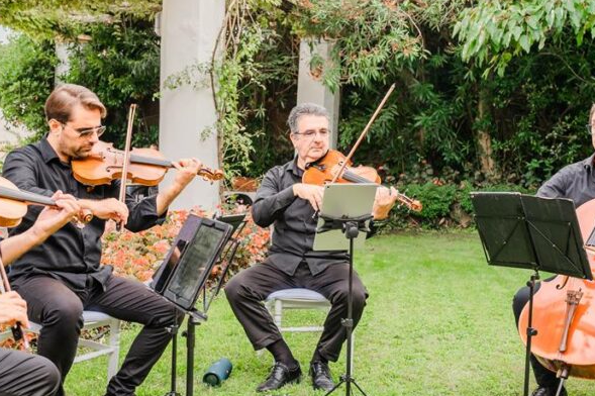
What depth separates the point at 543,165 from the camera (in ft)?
35.3

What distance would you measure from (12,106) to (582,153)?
9.37 metres

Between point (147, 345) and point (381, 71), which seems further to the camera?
point (381, 71)

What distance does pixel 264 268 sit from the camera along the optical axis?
13.8 feet

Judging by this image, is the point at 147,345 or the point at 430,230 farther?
the point at 430,230

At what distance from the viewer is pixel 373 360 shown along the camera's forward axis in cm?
449

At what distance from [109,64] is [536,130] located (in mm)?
6329

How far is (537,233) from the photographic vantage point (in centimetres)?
312

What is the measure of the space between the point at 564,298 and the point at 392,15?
635 cm

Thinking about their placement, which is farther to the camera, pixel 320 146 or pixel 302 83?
pixel 302 83

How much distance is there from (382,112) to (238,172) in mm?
3120

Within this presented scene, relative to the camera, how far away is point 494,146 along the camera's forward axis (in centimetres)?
1087

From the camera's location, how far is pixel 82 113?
11.1 ft

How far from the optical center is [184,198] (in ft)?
24.3

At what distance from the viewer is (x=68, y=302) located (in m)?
3.14

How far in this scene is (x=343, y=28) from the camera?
9.55 meters

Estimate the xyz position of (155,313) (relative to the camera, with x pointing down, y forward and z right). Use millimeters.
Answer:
(541, 3545, -666)

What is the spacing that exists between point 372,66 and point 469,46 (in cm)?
294

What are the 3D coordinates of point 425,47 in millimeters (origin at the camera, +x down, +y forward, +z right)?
(-1972, 10459, 1683)

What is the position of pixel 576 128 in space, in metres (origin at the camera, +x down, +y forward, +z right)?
(-0.91, 10.68, 3.72)

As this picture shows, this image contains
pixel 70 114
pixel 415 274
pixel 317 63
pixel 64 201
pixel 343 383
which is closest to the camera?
pixel 64 201

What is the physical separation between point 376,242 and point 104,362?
17.6 feet

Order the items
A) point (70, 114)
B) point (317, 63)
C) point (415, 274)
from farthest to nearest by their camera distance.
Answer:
point (317, 63), point (415, 274), point (70, 114)
